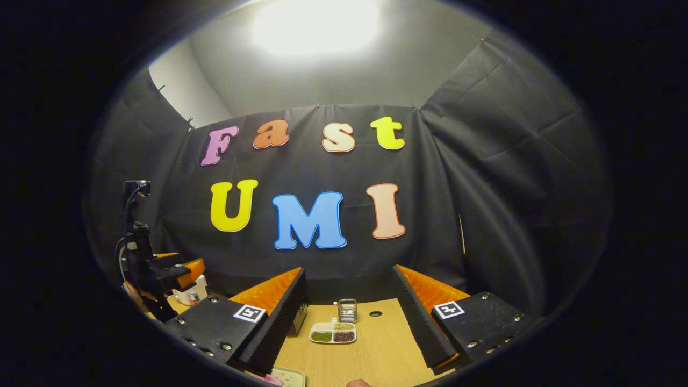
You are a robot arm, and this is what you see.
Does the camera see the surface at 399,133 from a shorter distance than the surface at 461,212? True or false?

false

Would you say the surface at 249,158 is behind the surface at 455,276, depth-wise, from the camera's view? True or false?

true

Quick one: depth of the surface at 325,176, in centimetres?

81.6 cm

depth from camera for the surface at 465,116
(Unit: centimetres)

63.8 cm

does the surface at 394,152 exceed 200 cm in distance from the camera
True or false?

false

